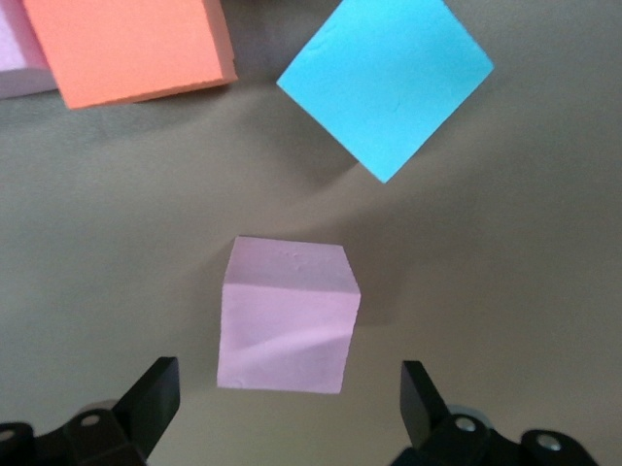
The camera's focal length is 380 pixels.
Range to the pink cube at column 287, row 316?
0.175 m, roughly.
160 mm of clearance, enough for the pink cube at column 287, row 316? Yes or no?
Yes.
